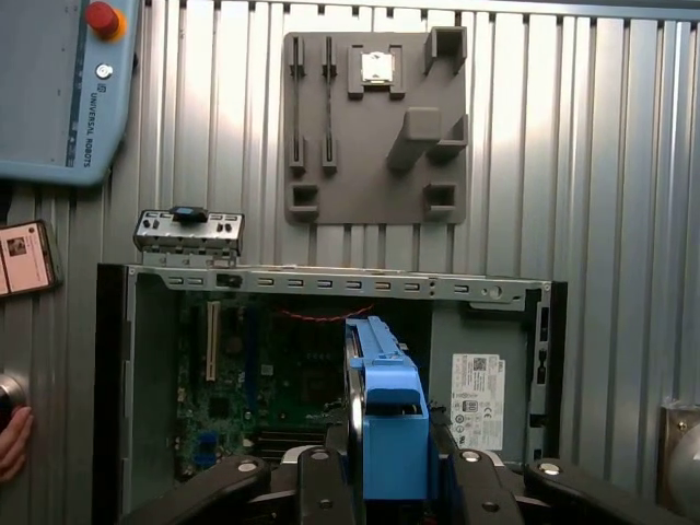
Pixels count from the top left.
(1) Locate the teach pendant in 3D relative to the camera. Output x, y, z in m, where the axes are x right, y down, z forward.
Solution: (-0.313, -0.196, 0.463)
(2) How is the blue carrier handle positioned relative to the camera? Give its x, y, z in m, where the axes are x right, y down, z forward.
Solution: (0.012, 0.047, 0.134)
